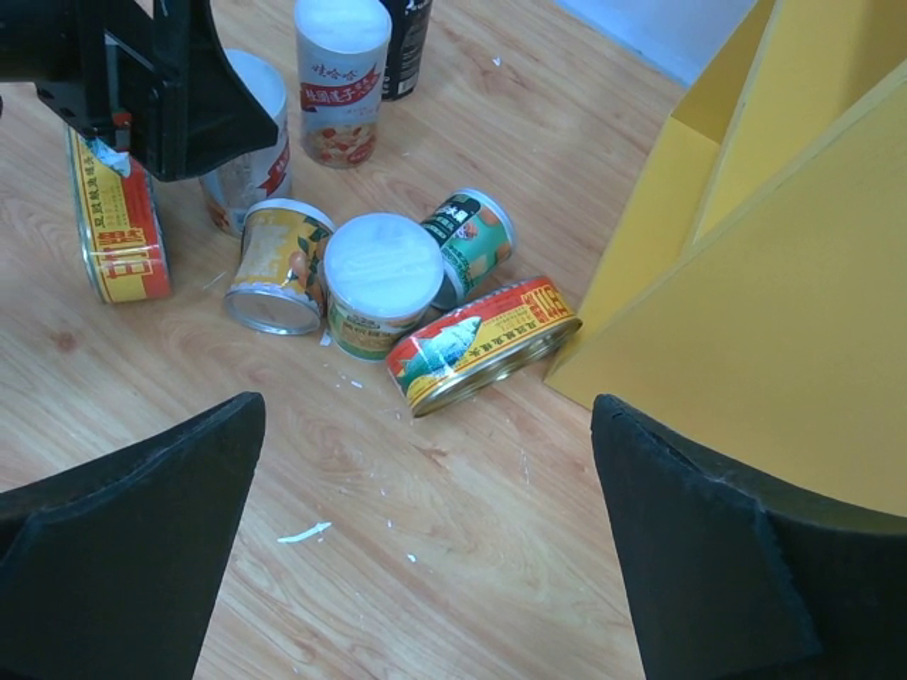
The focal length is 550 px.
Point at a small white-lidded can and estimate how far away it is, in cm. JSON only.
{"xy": [383, 261], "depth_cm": 34.8}
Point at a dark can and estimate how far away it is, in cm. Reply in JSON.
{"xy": [417, 21], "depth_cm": 44.4}
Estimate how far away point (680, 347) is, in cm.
31.4
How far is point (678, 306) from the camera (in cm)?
28.8
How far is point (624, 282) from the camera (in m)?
0.473
